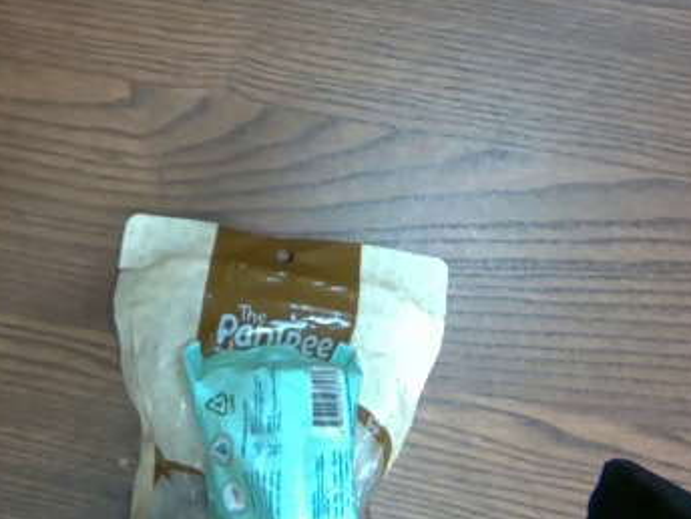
1. Estimate the true distance between the spot at 501,204 and the spot at 171,77. [millimetres] Tell me briefly.
Approximately 171mm.
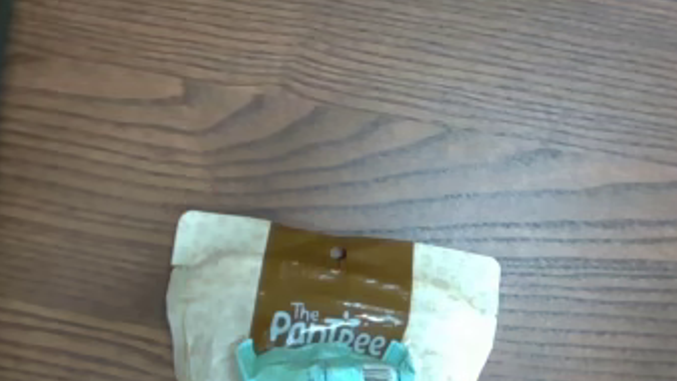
2. Estimate the true distance between the spot at 335,225 and the spot at 169,43. [millimetres] Tell me briefly.
Approximately 121mm.
